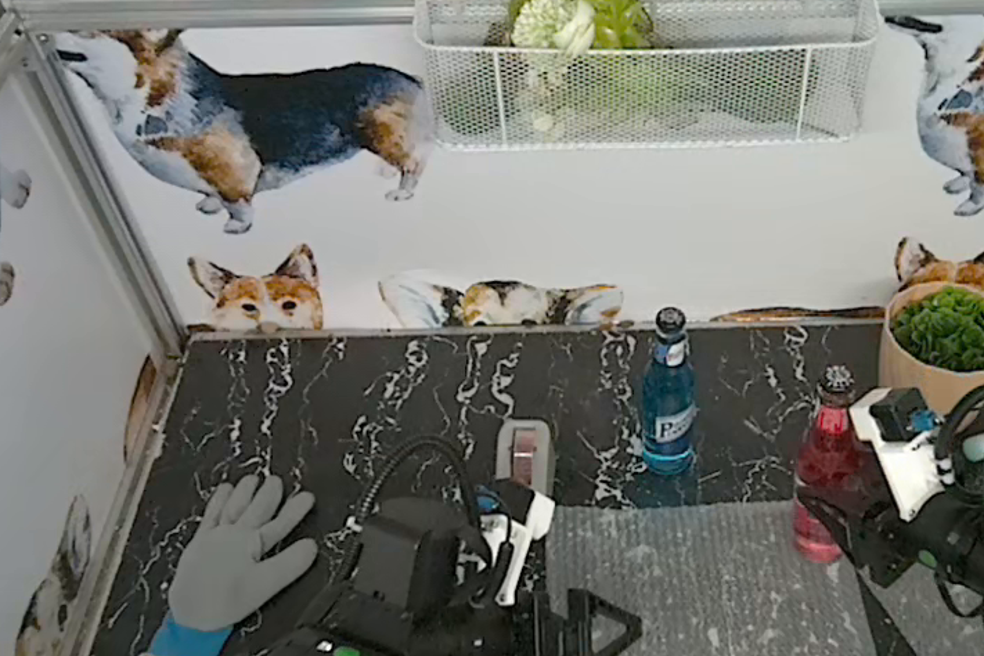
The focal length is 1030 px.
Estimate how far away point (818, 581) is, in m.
1.012
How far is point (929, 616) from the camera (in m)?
0.991
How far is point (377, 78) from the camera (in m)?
1.033
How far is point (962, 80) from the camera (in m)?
1.054
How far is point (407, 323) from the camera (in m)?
1.275
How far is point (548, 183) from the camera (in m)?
1.147
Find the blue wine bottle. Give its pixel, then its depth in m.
(670, 385), 1.008 m
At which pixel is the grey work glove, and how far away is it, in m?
(242, 551), 1.031 m
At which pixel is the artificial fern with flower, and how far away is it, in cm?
(580, 26), 83.1 cm
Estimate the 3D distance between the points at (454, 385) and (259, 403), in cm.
22.2
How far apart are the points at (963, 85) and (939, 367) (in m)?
0.291
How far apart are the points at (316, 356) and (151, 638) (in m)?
0.387
